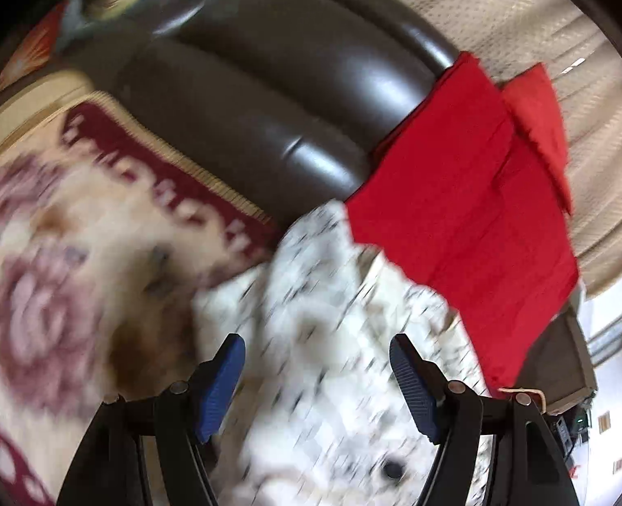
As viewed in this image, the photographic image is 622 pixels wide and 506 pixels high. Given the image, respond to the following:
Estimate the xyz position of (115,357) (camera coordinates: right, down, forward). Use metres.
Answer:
(-0.140, 0.071, 0.126)

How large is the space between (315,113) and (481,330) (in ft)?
1.76

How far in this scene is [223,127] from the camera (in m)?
0.28

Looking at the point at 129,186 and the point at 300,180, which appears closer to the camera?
the point at 129,186

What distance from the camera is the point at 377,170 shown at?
32.6 centimetres

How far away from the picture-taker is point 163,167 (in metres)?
0.25

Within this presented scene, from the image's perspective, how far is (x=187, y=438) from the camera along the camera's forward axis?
48 millimetres

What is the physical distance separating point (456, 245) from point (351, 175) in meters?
0.22

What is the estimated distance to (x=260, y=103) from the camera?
286 millimetres

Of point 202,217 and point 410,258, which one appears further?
point 410,258

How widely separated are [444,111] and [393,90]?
0.09 meters

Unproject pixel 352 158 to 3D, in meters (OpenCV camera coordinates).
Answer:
(0.058, -0.132, 0.330)

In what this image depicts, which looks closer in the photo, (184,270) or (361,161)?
(184,270)

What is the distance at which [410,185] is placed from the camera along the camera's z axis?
333 mm

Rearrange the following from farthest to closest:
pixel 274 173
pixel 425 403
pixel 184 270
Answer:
pixel 274 173 > pixel 184 270 > pixel 425 403

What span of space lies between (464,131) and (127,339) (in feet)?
1.65

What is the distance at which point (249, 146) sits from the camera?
29.4 cm

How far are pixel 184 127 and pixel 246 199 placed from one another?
13.5cm

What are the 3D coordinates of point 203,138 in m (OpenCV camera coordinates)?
(-0.138, -0.150, 0.280)

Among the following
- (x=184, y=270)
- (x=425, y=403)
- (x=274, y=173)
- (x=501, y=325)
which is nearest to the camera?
(x=425, y=403)

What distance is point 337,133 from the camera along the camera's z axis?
325mm

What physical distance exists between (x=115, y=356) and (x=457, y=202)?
470 mm

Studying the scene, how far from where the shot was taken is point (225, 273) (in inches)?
9.03
